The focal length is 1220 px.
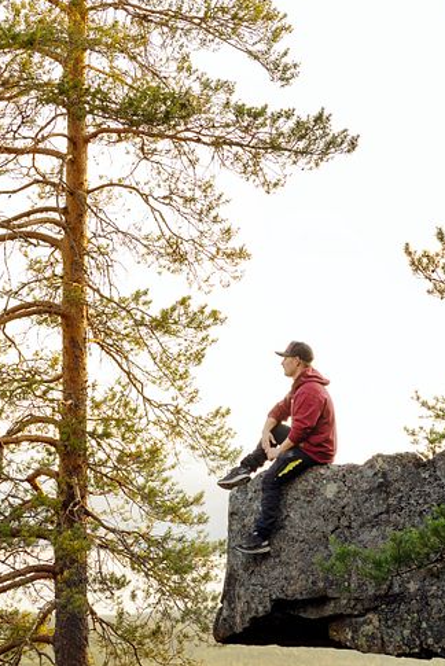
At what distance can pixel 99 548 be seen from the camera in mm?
12617

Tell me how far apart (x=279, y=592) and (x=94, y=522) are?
3105 mm

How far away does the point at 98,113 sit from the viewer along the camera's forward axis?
1296 centimetres

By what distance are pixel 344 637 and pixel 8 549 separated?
354cm

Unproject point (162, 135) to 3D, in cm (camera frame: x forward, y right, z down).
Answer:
(1342, -66, -217)

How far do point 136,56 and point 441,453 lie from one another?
638 cm

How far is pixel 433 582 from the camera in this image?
370 inches

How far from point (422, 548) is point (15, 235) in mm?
7404

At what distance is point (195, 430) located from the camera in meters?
13.7

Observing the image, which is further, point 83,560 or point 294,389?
point 83,560

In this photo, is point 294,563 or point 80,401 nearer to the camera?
point 294,563

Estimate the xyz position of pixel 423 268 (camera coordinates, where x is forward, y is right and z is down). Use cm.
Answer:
(879, 143, -46)

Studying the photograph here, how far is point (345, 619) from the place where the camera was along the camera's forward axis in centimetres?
1008

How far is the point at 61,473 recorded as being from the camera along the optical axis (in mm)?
12918

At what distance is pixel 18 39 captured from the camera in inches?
478

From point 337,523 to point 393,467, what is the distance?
2.18 ft

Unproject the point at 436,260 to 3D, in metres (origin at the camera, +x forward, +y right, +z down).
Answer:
(8.70, 1.50, -0.51)

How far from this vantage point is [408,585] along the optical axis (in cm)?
955

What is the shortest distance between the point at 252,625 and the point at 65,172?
19.4 ft

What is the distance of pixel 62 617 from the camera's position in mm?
13301
